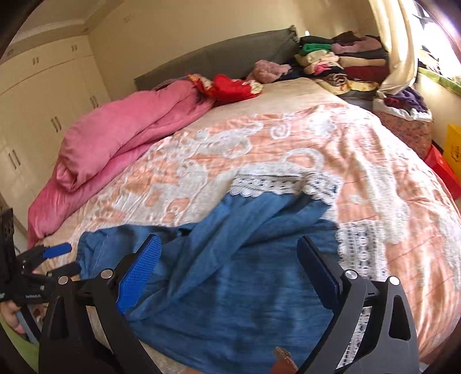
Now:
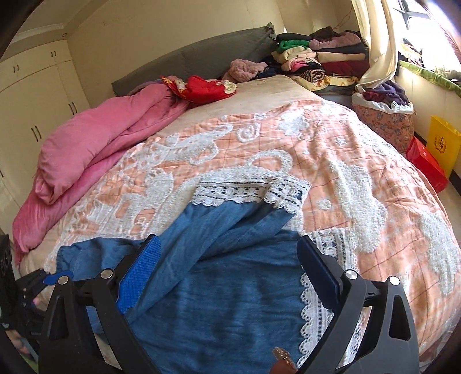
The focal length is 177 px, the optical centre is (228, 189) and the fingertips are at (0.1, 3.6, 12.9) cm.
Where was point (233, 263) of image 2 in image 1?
[275, 250]
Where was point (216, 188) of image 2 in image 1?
[253, 180]
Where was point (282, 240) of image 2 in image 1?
[320, 229]
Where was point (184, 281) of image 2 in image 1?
[224, 267]
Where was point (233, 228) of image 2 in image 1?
[275, 216]
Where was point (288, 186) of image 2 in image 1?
[324, 181]
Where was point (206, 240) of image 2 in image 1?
[250, 226]
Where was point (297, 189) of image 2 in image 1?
[332, 183]
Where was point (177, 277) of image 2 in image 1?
[219, 263]
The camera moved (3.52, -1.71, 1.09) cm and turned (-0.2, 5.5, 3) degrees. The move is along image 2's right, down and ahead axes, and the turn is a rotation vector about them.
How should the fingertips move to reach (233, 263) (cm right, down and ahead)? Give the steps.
Match in image 1: (275, 250)
Lens distortion: too large to triangulate
Estimated depth ≈ 19.4 cm
Right of the camera ≈ 0.6 cm
Down from the camera ≈ 8.7 cm
Offset = (right, down, depth) - fingertips = (0.6, 8.7, 19.4) - (0.1, 3.6, 12.9) = (0.5, 5.1, 6.5) cm
Between the fingers? no
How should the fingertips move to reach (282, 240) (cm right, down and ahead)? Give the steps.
Match in image 1: (320, 229)
Lens distortion: too large to triangulate
Estimated depth ≈ 19.7 cm
Right of the camera ≈ 6.4 cm
Down from the camera ≈ 6.1 cm
Offset = (right, down, depth) - fingertips = (6.4, 6.1, 19.7) - (0.1, 3.6, 12.9) = (6.3, 2.5, 6.8) cm
Between the fingers? no
